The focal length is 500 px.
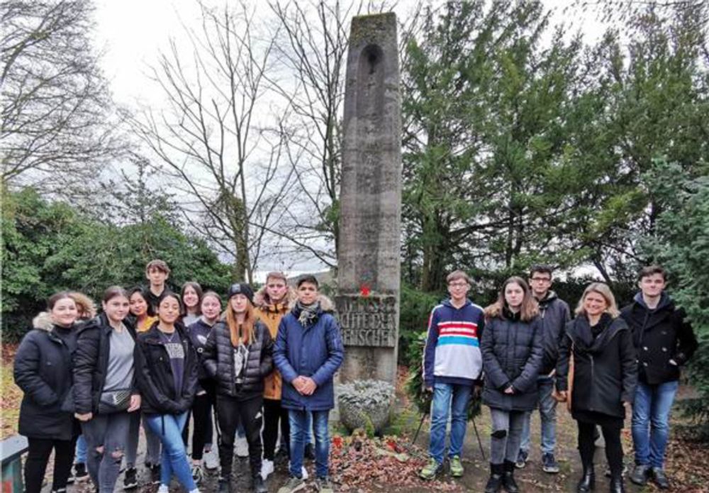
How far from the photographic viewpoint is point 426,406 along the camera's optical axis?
18.4ft

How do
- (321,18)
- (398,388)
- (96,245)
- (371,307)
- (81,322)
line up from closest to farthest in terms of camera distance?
1. (81,322)
2. (371,307)
3. (398,388)
4. (96,245)
5. (321,18)

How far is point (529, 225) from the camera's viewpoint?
1216 cm

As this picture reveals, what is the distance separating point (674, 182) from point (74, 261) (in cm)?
1175

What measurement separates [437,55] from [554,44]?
125 inches

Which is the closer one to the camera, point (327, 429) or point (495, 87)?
point (327, 429)

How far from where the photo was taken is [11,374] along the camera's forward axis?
1046 cm

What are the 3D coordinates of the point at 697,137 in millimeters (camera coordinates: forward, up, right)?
(10289, 2254, 7076)

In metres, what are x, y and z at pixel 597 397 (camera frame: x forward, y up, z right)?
(4.08, -1.24, 1.99)

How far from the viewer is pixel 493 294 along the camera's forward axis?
1249cm

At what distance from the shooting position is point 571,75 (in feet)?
44.3

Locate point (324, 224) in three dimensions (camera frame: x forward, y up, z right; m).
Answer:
(13.82, 0.61, -0.84)

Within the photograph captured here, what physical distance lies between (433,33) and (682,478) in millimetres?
11873

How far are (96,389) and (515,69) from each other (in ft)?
37.3

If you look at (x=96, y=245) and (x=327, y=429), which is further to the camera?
(x=96, y=245)

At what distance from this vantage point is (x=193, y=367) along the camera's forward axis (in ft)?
13.6

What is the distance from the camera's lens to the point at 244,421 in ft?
13.7

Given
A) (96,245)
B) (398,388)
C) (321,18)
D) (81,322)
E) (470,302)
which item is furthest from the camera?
(321,18)

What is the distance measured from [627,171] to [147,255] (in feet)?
37.8

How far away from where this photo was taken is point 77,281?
446 inches

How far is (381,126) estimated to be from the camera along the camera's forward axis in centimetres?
678

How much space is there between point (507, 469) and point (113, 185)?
39.3 ft

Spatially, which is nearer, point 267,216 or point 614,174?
point 614,174
